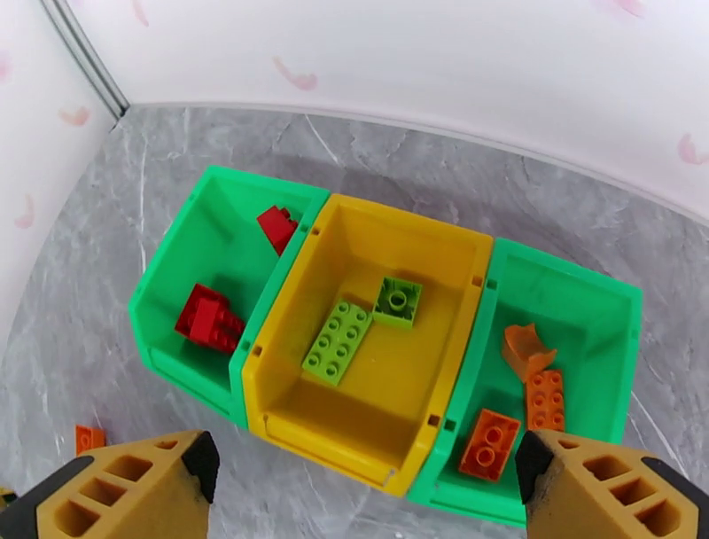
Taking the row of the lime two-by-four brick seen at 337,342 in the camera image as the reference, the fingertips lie below it.
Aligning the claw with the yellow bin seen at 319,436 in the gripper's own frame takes 0.03 meters to the left and 0.12 meters down.
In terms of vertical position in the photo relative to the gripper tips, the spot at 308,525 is further down.
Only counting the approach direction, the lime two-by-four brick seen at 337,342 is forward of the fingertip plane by 0.17 meters.
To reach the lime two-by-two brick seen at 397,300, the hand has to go right.
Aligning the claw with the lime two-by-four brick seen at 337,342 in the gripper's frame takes 0.02 meters to the left and 0.09 meters down.
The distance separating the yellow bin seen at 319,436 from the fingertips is 0.15 meters.
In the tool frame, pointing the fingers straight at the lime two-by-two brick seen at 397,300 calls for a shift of 0.02 meters to the right and 0.07 meters down.
